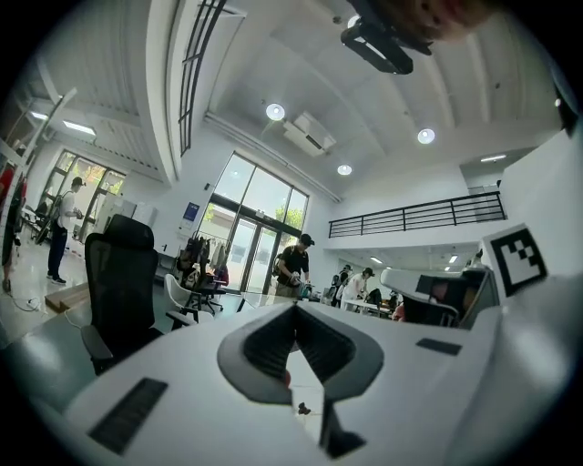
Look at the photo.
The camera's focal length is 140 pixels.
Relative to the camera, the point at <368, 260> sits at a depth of five hundred fifty-four centimetres.
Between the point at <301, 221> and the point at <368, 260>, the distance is three hundred forty-six centimetres.
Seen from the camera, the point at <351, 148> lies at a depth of four hundred sixteen centimetres.
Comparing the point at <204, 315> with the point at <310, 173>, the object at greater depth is the point at <310, 173>.
